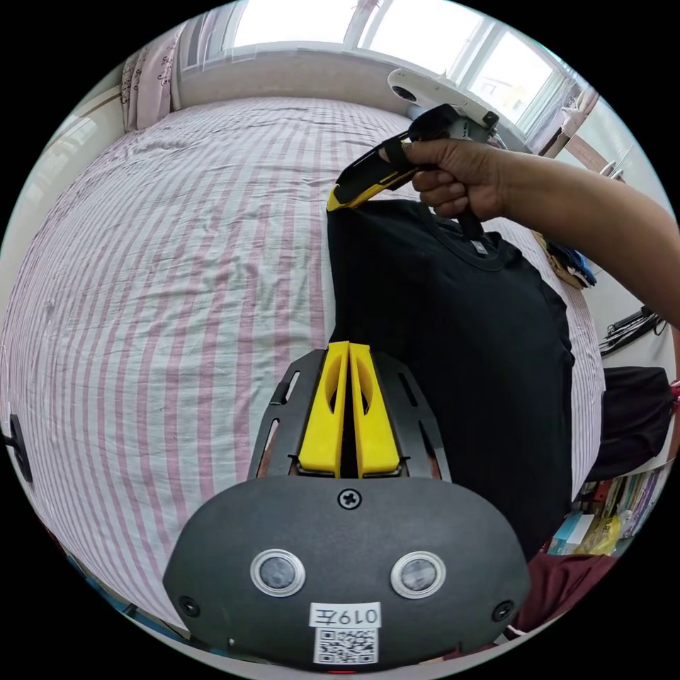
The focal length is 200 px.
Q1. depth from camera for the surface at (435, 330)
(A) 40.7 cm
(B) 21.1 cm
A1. B

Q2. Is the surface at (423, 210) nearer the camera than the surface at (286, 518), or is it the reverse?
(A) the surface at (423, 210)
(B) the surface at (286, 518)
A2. B

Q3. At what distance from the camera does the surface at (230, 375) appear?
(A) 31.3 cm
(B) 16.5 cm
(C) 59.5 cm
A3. B

